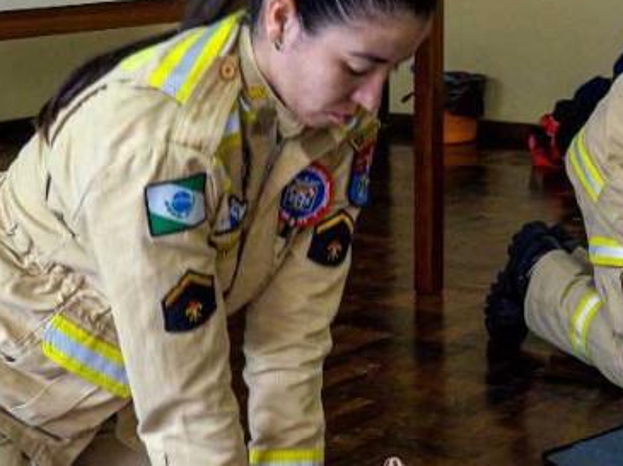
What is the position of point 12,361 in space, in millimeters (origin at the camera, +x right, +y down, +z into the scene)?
(-335, 144, 1869)

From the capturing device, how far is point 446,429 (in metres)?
2.96

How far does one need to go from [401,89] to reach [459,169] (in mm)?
1095

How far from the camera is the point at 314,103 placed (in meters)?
1.73

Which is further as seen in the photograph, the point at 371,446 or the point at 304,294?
the point at 371,446

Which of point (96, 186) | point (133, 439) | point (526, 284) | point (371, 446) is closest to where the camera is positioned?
point (96, 186)

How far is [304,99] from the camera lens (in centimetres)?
174

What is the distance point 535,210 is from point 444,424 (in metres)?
2.07

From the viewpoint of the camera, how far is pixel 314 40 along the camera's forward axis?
1.68 meters

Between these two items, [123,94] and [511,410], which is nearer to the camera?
[123,94]

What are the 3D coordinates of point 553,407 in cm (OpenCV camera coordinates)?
(46, 33, 308)

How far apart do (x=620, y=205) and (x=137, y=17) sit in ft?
3.31

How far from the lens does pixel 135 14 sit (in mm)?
3216

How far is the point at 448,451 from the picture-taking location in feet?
9.31

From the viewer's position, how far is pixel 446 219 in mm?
4869

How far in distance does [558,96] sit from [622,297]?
3.19m

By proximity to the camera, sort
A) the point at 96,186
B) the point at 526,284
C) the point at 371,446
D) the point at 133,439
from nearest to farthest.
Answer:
the point at 96,186 < the point at 133,439 < the point at 371,446 < the point at 526,284

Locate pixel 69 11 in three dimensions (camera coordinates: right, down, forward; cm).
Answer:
(-44, -41, 306)

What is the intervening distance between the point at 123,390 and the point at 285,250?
0.25 metres

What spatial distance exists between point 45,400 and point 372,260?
96.9 inches

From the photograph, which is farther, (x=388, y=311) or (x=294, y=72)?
(x=388, y=311)

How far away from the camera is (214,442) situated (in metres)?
1.76

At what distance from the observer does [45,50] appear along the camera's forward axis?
21.6 feet
